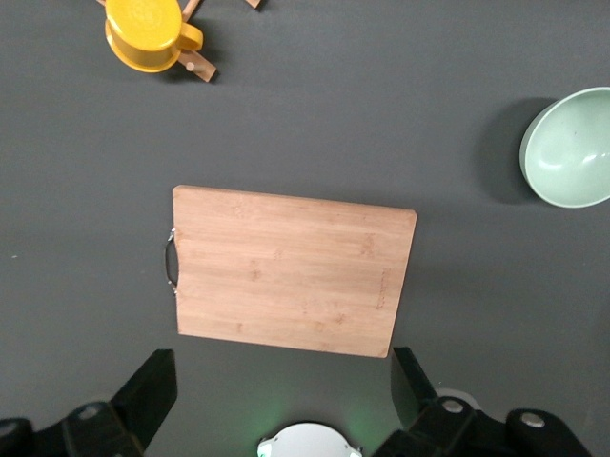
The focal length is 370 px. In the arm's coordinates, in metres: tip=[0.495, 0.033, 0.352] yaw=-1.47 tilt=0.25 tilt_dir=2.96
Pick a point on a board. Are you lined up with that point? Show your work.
Board: at (285, 271)
Where the gripper would land: (317, 194)
Gap right in the picture ≈ -0.047 m
Gap up in the picture ≈ -0.112 m
Picture right, in the arm's axes = (cos(yaw), sin(yaw)) = (cos(-1.47), sin(-1.47)) = (0.101, -0.995)
Picture up, in the arm's axes = (-sin(yaw), cos(yaw)) = (0.995, 0.101)
Move = gap right × picture right + gap up × picture up = -0.047 × (0.101, -0.995) + (-0.112) × (0.995, 0.101) = (-0.116, 0.035) m
Target = tip + move = (0.495, 0.033) + (-0.116, 0.035) = (0.379, 0.068) m
Length of the move = √((-0.116)² + 0.035²) = 0.121 m
Lined up (within 0.02 m)? 0.121 ≥ 0.02, so no
